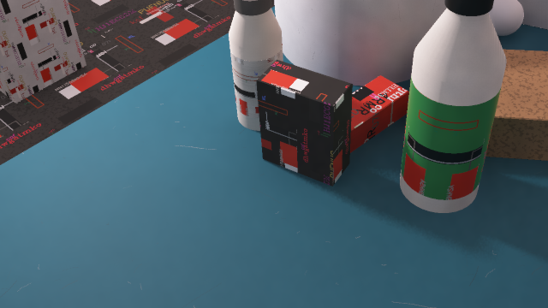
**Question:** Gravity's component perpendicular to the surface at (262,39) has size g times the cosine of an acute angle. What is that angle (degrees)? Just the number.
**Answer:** 71

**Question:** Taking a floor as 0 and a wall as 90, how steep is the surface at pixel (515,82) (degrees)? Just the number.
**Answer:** 0

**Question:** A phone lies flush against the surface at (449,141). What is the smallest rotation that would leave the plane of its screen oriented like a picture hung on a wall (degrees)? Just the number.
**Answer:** 0

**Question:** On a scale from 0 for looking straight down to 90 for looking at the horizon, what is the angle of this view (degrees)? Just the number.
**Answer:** 46

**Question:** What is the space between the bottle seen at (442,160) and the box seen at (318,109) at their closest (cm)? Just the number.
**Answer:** 4.3

